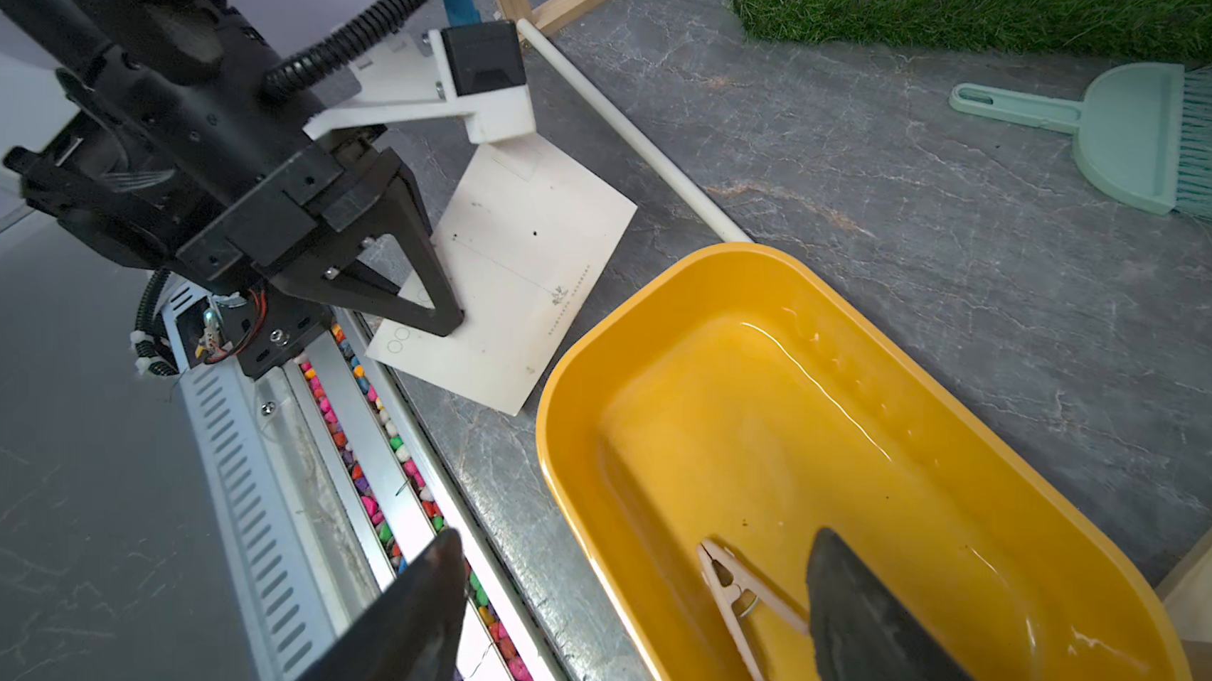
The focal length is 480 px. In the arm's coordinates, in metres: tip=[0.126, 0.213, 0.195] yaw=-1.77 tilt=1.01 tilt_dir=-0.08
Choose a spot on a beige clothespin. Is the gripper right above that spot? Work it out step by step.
Beige clothespin: at (731, 600)
Where the gripper would land: (695, 582)
Error right in the picture ≈ 0.018 m
Error up in the picture ≈ -0.007 m
Picture right, in the arm's axes = (cos(yaw), sin(yaw)) = (cos(-1.77), sin(-1.77)) = (-0.198, -0.980)
Picture up, in the arm's axes = (-sin(yaw), cos(yaw)) = (0.980, -0.198)
Move = error right · picture right + error up · picture up = 0.018 · (-0.198, -0.980) + (-0.007) · (0.980, -0.198) = (-0.010, -0.016) m
Target = tip + move = (0.126, 0.213) + (-0.010, -0.016) = (0.116, 0.197) m
Length of the move = √((-0.010)² + (-0.016)²) = 0.019 m
Lined up (within 0.02 m)? 0.019 < 0.02, so yes
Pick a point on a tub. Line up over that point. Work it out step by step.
Tub: at (558, 449)
Where the gripper would land: (695, 582)
Error right in the picture ≈ -0.062 m
Error up in the picture ≈ 0.053 m
Picture right, in the arm's axes = (cos(yaw), sin(yaw)) = (cos(-1.77), sin(-1.77)) = (-0.198, -0.980)
Picture up, in the arm's axes = (-sin(yaw), cos(yaw)) = (0.980, -0.198)
Move = error right · picture right + error up · picture up = -0.062 · (-0.198, -0.980) + 0.053 · (0.980, -0.198) = (0.064, 0.050) m
Target = tip + move = (0.126, 0.213) + (0.064, 0.050) = (0.190, 0.263) m
Length of the move = √(0.064² + 0.050²) = 0.081 m
Lined up already (within 0.02 m)? 0.081 ≥ 0.02, so no
